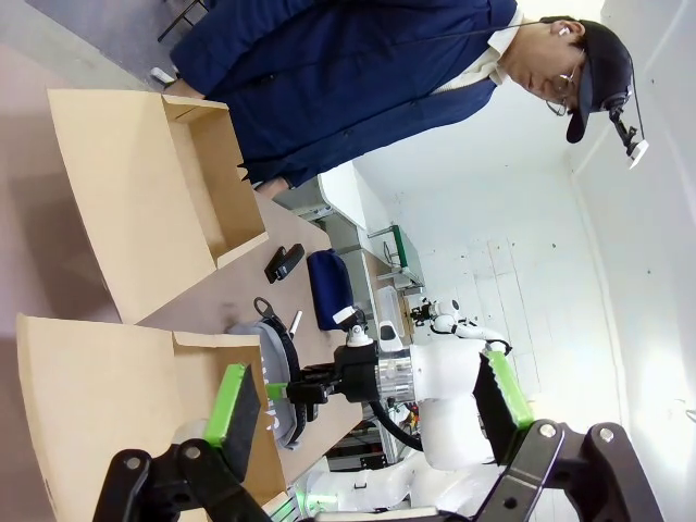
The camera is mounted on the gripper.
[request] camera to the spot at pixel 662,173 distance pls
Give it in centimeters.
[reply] 201.2
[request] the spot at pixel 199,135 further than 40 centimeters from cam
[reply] yes
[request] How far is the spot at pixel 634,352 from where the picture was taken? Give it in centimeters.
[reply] 266.9
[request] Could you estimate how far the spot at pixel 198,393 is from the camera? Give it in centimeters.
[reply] 50.6
